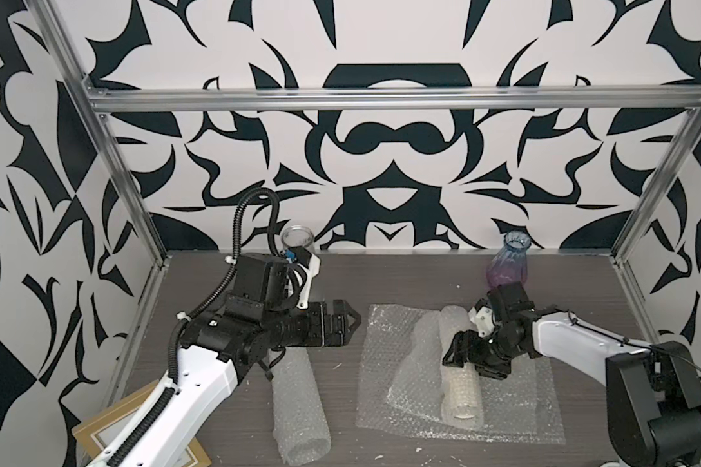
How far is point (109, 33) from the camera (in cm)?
85.8
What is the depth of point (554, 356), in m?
0.70
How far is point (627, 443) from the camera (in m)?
0.55
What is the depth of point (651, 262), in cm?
115.8
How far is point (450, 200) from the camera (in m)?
1.15
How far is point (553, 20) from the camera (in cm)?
84.6
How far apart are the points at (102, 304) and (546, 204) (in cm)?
102.3
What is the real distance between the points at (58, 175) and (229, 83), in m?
0.35
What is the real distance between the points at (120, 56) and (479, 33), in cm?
64.6
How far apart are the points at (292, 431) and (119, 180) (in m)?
0.68
